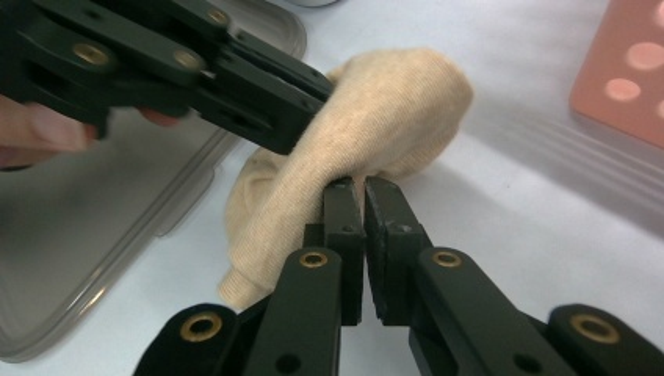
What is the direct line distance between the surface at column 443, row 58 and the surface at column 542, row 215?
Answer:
The real-world distance between the surface at column 443, row 58 and the surface at column 542, row 215 is approximately 7.5 centimeters.
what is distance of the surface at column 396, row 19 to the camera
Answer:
Relative to the camera, the surface at column 396, row 19 sits at a depth of 17.9 centimeters.
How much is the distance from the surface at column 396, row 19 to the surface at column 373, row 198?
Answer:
The surface at column 396, row 19 and the surface at column 373, row 198 sit about 13.2 centimeters from each other.
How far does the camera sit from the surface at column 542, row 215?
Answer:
The scene depth at the surface at column 542, row 215 is 12.3 centimeters.
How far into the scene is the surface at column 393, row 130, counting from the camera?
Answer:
From the lens, the surface at column 393, row 130 is about 8.6 centimeters away.
